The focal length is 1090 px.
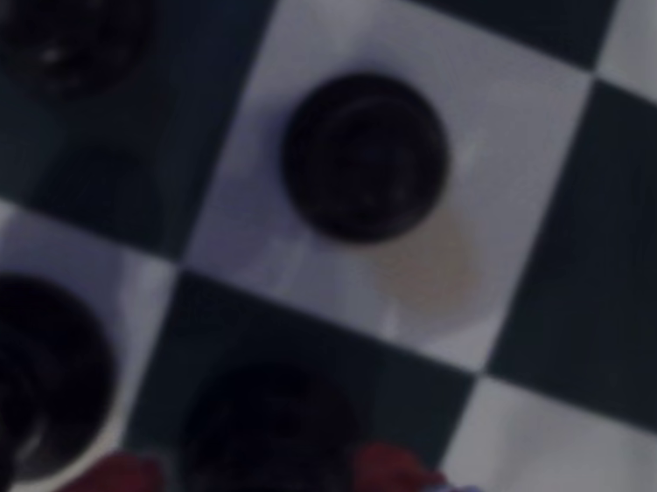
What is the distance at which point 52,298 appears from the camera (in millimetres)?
121

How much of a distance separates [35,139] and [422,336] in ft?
0.17

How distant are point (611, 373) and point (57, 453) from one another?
0.07 m

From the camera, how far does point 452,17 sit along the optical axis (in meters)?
0.12

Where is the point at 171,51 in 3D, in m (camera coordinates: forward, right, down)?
(0.122, -0.018, -0.022)

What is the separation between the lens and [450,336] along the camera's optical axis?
126mm

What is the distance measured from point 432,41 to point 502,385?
4.1 centimetres

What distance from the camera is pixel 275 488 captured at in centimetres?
9.6

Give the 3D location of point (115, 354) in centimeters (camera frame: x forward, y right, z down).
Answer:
(12.5, -2.5, 1.3)

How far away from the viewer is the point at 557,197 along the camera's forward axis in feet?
0.41

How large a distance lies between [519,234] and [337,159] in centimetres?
3.5

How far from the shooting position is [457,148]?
12.4cm

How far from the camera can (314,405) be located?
0.379ft

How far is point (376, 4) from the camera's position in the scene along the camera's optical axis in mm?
122

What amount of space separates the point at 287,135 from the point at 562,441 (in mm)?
50

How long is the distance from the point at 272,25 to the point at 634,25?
43 mm

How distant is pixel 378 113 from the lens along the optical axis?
9.6 cm

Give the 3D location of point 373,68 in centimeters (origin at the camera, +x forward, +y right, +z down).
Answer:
(12.2, 0.5, -2.0)
